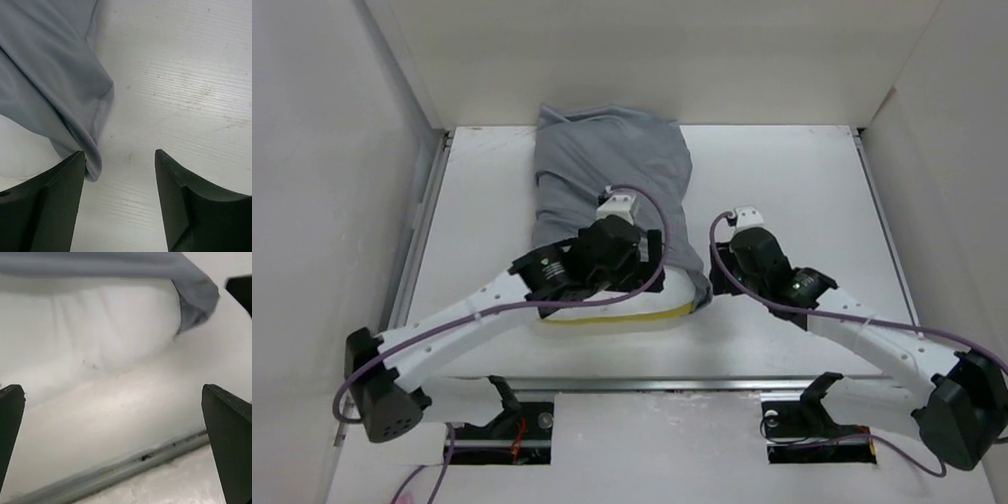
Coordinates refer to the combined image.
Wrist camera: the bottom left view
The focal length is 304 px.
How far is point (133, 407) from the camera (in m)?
0.362
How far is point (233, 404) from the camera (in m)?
0.112
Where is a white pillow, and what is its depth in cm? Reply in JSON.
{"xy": [66, 330], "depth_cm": 32.7}
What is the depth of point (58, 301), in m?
0.320
